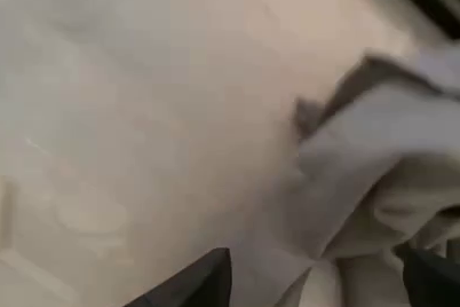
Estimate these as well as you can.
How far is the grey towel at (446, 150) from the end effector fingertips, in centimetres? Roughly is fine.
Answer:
The separation between the fingertips and the grey towel at (446, 150) measures 6 cm.
